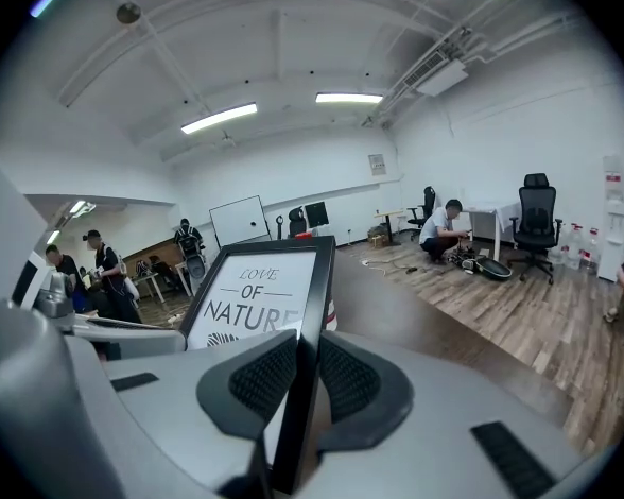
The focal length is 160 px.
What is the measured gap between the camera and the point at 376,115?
301.3cm

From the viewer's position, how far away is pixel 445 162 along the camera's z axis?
8.063ft

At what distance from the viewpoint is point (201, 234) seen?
133.01 inches

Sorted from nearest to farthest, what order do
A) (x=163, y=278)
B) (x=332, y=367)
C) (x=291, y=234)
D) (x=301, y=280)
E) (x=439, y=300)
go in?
(x=332, y=367), (x=301, y=280), (x=439, y=300), (x=291, y=234), (x=163, y=278)

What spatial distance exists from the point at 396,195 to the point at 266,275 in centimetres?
475.4

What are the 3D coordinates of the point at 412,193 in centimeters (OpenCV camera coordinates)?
(259.5, -145.4, 364.1)

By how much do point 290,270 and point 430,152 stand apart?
167.03 inches

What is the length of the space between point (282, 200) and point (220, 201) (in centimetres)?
146.5

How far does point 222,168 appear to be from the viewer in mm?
3202

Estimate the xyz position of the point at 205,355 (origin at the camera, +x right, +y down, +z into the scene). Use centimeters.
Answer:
(-5.2, 5.1, 6.0)

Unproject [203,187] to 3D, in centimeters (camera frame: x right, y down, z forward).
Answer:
(-253.9, -146.0, 320.0)

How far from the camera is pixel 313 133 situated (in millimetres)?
3372

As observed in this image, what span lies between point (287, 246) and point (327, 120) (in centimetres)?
432.7

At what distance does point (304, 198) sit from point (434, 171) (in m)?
3.01

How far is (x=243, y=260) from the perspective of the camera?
164 mm

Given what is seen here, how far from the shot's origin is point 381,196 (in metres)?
3.95

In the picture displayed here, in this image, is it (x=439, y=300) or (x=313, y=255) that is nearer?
(x=313, y=255)

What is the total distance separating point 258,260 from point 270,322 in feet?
0.21

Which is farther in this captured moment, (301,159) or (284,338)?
(301,159)

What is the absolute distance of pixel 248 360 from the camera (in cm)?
6.3

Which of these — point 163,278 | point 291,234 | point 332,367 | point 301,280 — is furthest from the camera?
point 163,278

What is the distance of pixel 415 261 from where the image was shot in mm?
2295

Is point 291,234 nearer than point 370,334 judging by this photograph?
No
